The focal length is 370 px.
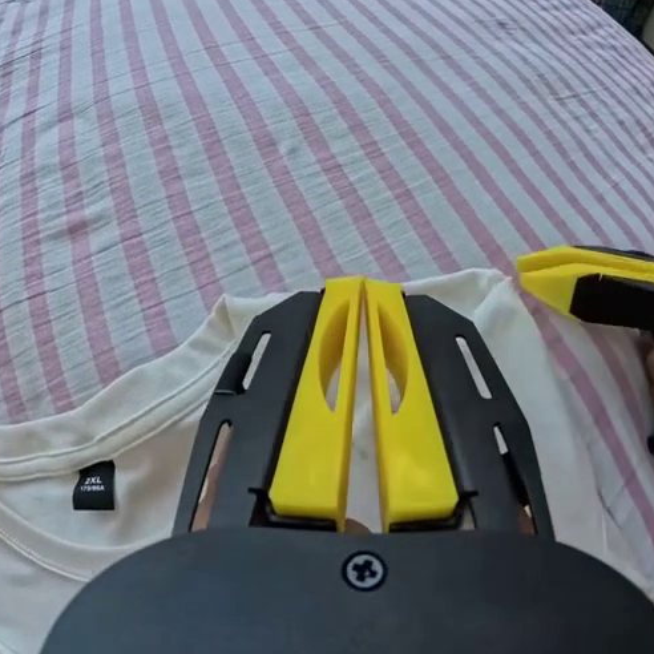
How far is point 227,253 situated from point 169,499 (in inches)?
7.74

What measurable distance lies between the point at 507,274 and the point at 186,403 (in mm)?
290

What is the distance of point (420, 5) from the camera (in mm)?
451

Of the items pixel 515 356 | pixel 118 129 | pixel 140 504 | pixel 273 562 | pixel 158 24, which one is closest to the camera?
pixel 273 562

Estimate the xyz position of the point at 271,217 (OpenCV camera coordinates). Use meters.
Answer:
(-0.049, -0.096, 0.319)

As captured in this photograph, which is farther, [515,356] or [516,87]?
[516,87]

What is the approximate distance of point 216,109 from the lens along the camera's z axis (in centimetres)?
34.3

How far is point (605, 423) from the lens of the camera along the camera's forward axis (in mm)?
285

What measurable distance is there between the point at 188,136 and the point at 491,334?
338 millimetres

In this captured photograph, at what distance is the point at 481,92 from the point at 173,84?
1.262 ft

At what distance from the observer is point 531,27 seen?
474 mm

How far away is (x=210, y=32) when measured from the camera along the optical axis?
1.255 ft

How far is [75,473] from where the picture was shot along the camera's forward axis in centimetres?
23.6

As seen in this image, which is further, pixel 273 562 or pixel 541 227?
pixel 541 227

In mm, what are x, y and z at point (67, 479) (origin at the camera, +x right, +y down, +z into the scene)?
(-195, 119, 234)

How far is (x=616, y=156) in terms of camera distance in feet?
1.287

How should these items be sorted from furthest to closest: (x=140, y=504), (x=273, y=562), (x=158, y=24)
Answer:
1. (x=158, y=24)
2. (x=140, y=504)
3. (x=273, y=562)

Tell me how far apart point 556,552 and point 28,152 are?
50.2cm

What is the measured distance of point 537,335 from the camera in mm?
289

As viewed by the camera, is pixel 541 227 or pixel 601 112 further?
pixel 601 112

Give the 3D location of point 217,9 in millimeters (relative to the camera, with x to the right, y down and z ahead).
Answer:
(-167, -444, 400)

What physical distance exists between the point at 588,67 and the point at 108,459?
853 millimetres

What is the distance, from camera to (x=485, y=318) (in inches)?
11.10
